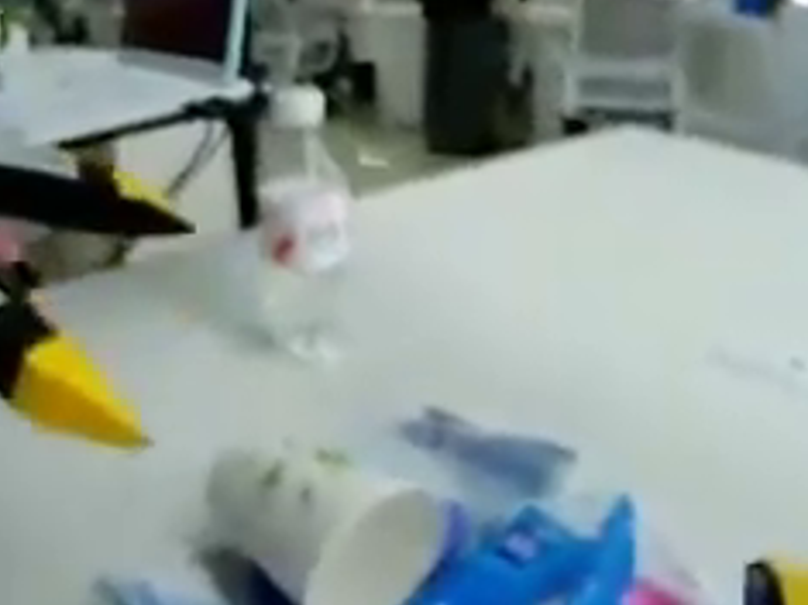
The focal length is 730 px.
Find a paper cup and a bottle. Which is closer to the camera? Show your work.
Paper cup: pixel (342, 534), depth ~ 24.3 cm
Bottle: pixel (300, 249), depth ~ 47.6 cm
Compare the depths: 24.3 < 47.6
Closer to the camera: paper cup
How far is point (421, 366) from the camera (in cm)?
48.2
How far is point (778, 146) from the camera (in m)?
1.118
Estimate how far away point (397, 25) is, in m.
4.515
